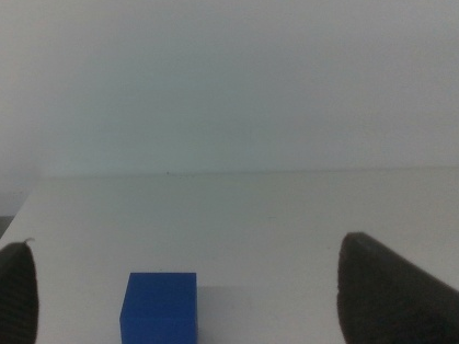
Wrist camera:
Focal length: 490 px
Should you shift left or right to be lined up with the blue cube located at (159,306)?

Easy: left.

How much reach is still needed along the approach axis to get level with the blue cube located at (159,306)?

Close to 7.2 in.

